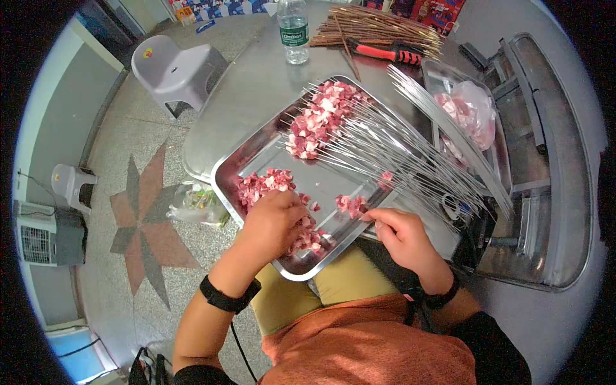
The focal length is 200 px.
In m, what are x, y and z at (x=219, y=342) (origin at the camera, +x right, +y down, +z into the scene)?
(-0.130, 0.202, 0.195)

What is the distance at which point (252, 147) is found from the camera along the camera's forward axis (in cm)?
38.1

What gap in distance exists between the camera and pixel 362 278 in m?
0.39

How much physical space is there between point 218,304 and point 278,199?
166mm

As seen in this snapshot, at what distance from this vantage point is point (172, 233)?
884 mm

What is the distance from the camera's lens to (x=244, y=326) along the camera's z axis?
784 millimetres

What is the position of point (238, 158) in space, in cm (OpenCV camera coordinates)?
(-15.2, -7.8, 37.7)

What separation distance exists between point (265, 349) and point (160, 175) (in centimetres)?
111.3

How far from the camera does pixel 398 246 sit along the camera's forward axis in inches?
9.16

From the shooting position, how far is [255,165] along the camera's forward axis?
0.37 m

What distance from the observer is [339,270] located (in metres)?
0.41

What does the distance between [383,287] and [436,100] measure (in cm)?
42.5

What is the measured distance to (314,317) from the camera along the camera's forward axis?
365 mm

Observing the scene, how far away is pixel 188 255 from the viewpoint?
0.88m

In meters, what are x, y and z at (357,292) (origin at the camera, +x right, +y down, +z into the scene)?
(0.097, 0.207, 0.385)
